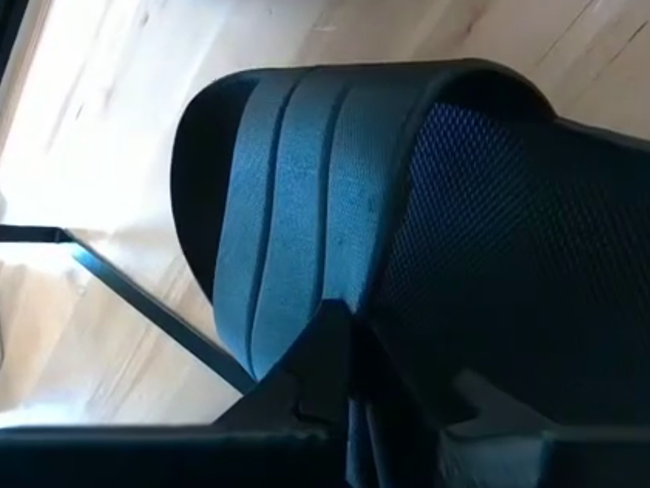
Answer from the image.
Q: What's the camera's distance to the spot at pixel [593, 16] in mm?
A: 132 mm
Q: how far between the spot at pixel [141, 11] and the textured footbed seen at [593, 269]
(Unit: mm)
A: 239 mm
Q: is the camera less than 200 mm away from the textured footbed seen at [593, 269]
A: yes
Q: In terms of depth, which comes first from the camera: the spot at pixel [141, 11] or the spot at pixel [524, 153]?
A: the spot at pixel [524, 153]
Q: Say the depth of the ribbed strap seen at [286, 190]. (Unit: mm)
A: 121 mm
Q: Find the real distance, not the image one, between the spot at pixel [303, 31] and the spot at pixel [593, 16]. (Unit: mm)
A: 101 mm
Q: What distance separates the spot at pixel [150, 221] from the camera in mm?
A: 248 mm
